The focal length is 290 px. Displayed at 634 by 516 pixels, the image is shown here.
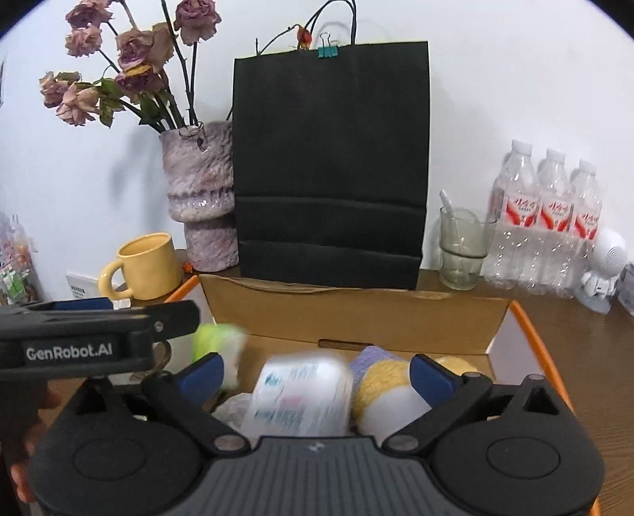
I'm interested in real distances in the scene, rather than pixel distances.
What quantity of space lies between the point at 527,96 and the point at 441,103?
0.478 feet

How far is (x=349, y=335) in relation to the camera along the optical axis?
0.982 ft

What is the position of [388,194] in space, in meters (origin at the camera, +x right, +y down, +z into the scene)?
(0.083, -0.107, 0.327)

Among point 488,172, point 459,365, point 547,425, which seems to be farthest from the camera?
point 488,172

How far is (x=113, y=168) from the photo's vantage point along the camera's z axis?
0.572m

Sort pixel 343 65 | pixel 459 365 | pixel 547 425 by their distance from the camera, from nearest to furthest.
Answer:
pixel 547 425 < pixel 459 365 < pixel 343 65

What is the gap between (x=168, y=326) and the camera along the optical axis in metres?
0.133

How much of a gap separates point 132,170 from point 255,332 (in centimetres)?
54.5

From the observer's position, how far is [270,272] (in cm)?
42.4

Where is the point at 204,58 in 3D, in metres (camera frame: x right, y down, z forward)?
(-0.208, -0.415, 0.388)

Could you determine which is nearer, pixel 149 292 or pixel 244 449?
pixel 244 449

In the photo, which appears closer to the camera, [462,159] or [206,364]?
[206,364]

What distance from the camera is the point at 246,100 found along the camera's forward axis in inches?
12.63

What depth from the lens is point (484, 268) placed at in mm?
404

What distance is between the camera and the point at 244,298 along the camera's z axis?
0.306 metres

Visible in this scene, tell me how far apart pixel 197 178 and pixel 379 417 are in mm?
390

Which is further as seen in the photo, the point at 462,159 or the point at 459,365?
the point at 462,159

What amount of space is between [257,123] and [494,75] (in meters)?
0.355

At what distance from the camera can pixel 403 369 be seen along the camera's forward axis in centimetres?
18.3

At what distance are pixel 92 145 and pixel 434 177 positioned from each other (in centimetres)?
83.6

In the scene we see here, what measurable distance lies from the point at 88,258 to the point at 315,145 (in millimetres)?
898

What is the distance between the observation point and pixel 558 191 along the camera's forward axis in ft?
1.007

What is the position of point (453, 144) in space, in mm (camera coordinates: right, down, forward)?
(202, -212, 371)
